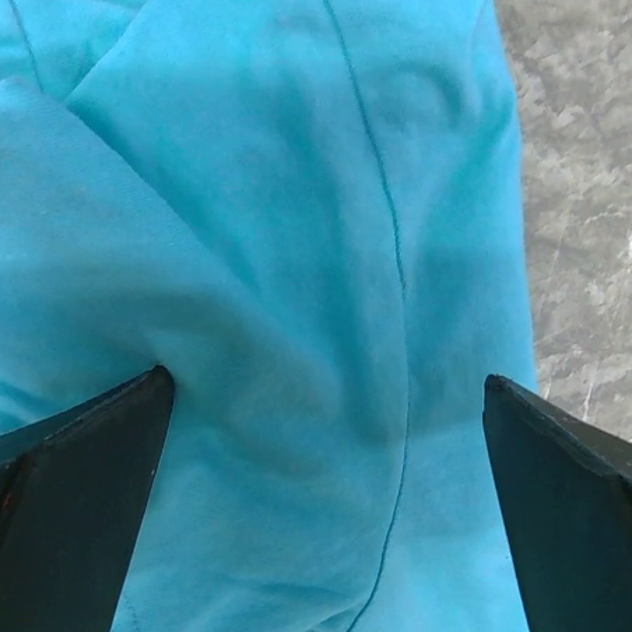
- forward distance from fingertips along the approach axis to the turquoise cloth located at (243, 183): 3.6 cm.
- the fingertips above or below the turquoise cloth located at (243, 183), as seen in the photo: Below.
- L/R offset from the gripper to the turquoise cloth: 2.1 cm left.
